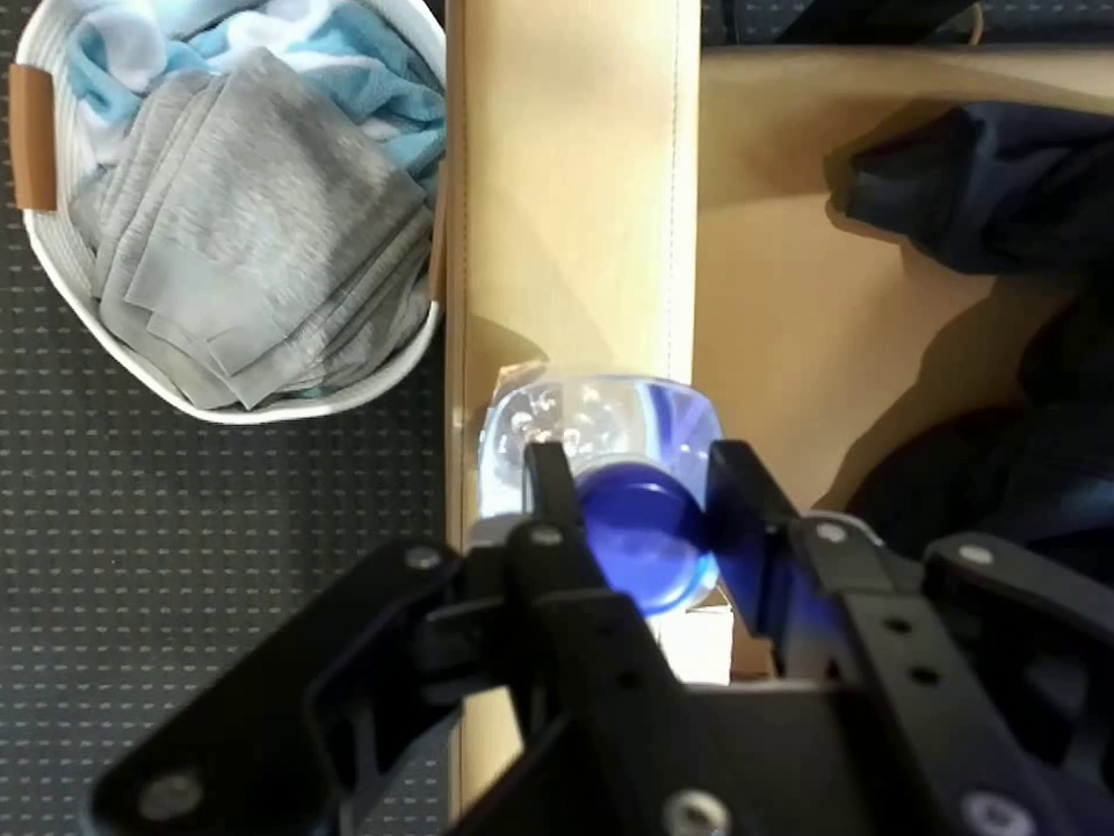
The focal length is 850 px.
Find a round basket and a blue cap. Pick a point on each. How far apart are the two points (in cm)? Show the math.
Round basket: pixel (64, 257), depth ~ 73.4 cm
Blue cap: pixel (642, 509), depth ~ 16.7 cm
Gap across the image ~ 42.7 cm
Depth gap = 73.4 - 16.7 = 56.7 cm
Total distance = sqrt(gap across the image**2 + depth gap**2) = sqrt(42.7**2 + 56.7**2) = 71.0 cm
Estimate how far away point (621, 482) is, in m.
0.168
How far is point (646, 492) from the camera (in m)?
0.167
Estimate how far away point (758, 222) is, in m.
0.574
